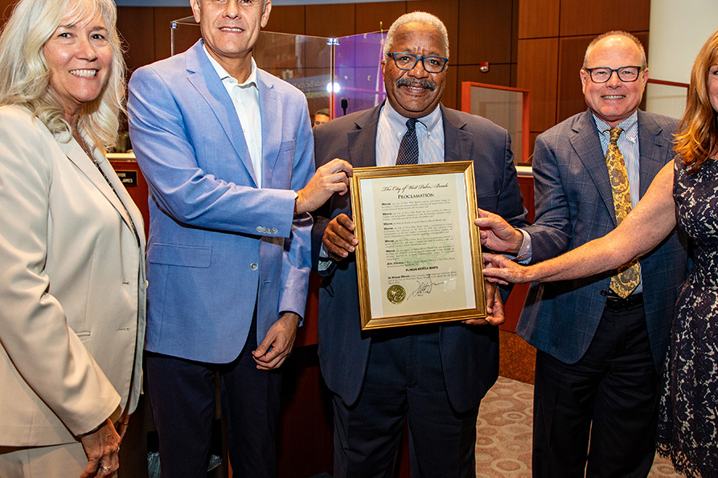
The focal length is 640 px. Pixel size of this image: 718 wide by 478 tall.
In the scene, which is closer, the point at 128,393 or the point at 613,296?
the point at 128,393

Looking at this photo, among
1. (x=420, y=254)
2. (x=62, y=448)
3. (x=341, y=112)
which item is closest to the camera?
(x=62, y=448)

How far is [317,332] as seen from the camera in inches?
97.5

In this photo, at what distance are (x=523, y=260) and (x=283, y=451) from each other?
162cm

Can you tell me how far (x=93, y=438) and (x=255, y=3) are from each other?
123 centimetres

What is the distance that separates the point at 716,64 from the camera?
5.50ft

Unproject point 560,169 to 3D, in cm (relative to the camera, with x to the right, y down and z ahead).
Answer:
(70, -24, 218)

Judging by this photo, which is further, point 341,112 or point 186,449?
point 341,112

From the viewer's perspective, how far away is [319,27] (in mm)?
11116

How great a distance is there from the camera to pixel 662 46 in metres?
6.31

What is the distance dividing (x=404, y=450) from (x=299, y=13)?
980 centimetres

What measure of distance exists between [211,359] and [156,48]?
36.3ft

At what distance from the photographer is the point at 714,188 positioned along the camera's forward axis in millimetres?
1681

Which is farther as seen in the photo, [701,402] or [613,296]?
[613,296]

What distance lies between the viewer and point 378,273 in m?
1.75

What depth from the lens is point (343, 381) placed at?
1.90m

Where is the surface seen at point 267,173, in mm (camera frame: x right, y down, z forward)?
(-260, -188, 1845)

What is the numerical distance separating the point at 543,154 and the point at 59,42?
1532mm

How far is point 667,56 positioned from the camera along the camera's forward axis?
6.28 m

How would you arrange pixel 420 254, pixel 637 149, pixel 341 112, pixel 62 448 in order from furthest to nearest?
pixel 341 112
pixel 637 149
pixel 420 254
pixel 62 448

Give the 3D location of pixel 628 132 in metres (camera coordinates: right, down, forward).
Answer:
(0.95, -0.38, 2.19)

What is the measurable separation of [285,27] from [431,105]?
10032 mm

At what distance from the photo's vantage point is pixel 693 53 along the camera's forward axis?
6.03 meters
